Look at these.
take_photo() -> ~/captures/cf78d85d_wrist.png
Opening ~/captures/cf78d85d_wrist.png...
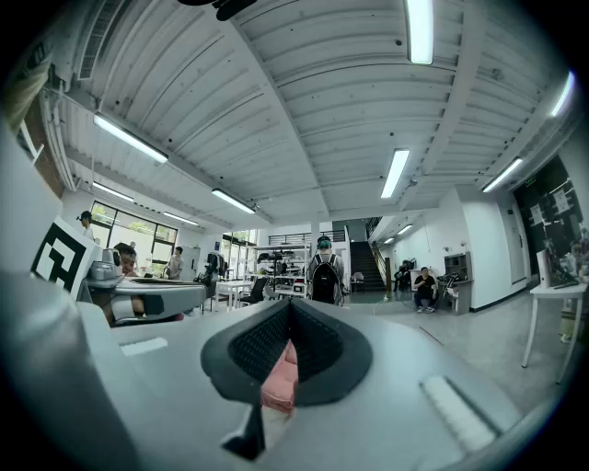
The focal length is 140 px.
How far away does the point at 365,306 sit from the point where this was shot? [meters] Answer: 3.02m
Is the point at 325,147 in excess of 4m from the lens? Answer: no
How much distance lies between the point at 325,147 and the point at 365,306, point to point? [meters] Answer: 3.59m
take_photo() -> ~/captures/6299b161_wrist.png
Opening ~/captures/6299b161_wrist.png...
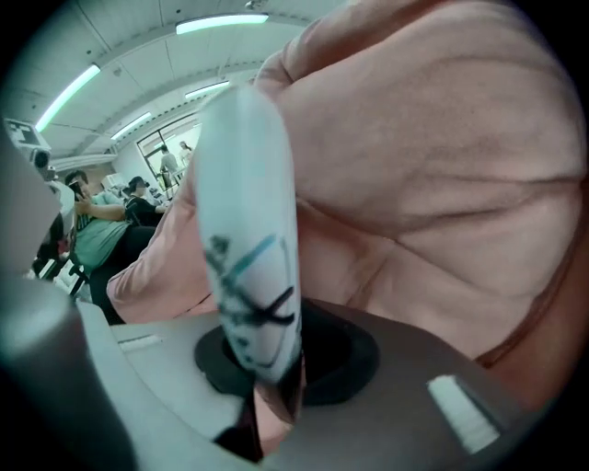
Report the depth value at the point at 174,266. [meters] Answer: 0.24m
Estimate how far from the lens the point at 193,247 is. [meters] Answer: 0.26m
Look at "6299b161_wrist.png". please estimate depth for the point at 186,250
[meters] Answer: 0.25m
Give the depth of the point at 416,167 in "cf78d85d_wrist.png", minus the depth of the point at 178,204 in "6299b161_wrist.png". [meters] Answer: 1.64m
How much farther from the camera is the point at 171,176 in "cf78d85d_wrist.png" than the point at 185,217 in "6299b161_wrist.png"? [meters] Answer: 1.95m
